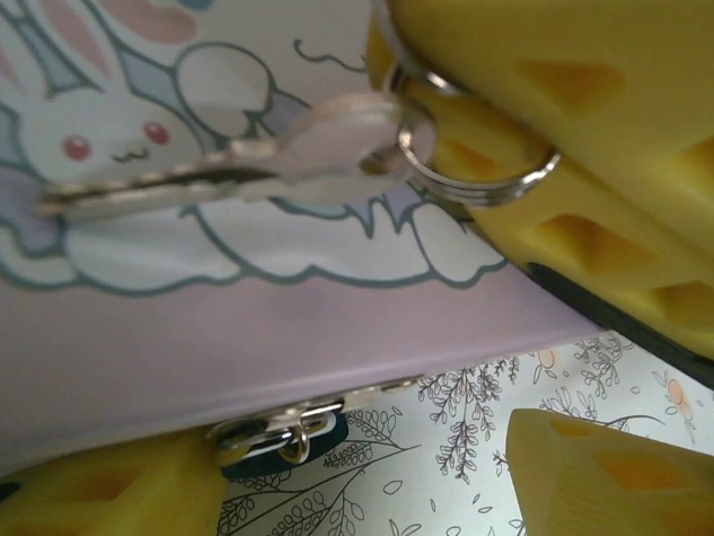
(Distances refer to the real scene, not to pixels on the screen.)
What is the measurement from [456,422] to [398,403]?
0.02 metres

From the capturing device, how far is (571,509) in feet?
0.22

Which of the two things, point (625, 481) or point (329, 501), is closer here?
point (625, 481)

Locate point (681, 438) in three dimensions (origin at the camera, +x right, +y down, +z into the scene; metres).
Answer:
(0.150, 0.079, 0.200)

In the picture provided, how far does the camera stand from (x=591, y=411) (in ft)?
0.57

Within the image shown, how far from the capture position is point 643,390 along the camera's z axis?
0.20 m

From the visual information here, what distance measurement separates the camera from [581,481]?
0.210 feet

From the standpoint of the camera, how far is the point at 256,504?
10.0 centimetres

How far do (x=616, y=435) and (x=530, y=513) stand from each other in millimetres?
23

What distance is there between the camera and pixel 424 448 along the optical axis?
0.421 ft

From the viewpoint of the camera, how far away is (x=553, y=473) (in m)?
0.07

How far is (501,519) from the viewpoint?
0.436ft

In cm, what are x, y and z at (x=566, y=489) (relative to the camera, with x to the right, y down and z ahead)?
(3.3, 3.5, 6.8)

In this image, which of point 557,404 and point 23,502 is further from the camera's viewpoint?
point 557,404

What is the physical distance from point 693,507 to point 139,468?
0.264ft

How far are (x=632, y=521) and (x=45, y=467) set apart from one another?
0.08 m
